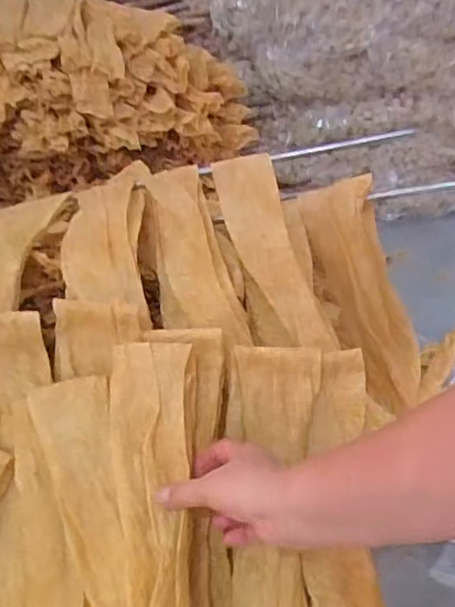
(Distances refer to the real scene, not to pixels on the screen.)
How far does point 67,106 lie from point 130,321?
52.9cm

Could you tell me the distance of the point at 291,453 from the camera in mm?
534

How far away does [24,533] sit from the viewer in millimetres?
506

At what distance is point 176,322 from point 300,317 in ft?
0.394

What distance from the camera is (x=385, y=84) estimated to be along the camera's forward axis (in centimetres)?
148.3

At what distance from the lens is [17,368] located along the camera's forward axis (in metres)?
0.547

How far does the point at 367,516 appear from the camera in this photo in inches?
13.77

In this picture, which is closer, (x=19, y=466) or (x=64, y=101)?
(x=19, y=466)

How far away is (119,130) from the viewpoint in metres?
0.979

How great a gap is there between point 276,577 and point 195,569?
9.7cm

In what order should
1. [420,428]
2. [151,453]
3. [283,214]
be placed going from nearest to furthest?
1. [420,428]
2. [151,453]
3. [283,214]

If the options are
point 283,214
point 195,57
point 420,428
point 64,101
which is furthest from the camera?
point 195,57

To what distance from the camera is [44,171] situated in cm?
101.8

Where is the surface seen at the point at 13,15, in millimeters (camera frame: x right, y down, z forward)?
(-340, -466, 1113)

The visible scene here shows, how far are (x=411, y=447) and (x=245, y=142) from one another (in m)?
0.840

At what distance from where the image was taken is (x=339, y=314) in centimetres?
68.7

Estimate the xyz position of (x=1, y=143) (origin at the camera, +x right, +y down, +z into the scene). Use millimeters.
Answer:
(-317, -225, 957)

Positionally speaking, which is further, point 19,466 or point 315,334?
point 315,334

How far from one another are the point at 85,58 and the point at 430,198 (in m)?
1.008

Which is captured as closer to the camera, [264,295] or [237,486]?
[237,486]

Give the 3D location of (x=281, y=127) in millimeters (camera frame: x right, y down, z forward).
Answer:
(137, -412, 1466)

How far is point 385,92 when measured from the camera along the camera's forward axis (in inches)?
58.73

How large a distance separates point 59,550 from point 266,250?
0.335 metres
